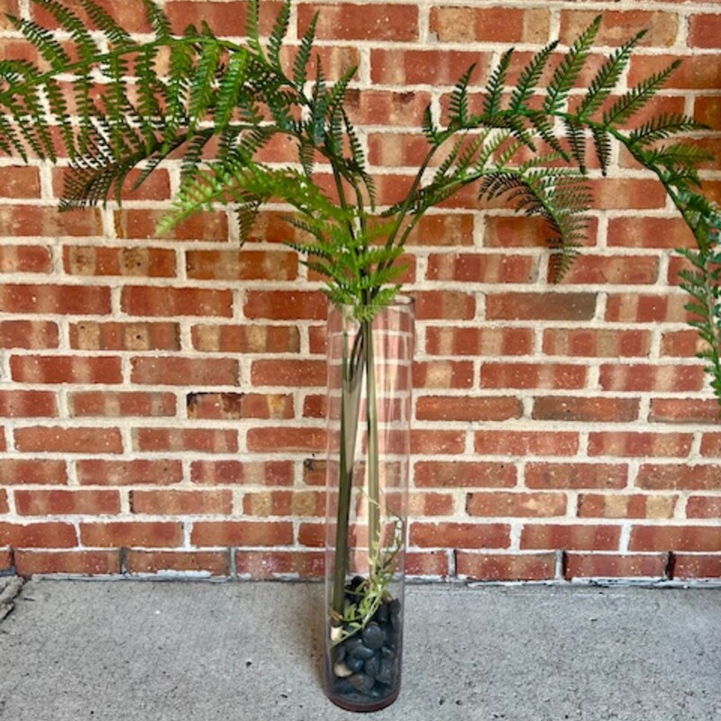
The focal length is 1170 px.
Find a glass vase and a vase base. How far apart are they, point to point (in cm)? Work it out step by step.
Glass vase: at (368, 502), depth ≈ 176.8 cm
Vase base: at (362, 702), depth ≈ 182.2 cm
Difference across the image ≈ 31.8 cm
Depth difference = 182.2 - 176.8 = 5.4 cm
Total distance = √(difference across the image² + depth difference²) = √(31.8² + 5.4²) = 32.3 cm
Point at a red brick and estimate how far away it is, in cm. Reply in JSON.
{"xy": [489, 24], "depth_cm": 192.8}
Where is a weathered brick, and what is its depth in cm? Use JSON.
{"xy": [67, 562], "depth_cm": 218.7}
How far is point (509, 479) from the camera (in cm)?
214.1
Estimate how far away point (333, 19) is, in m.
1.926
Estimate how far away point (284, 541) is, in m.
2.180
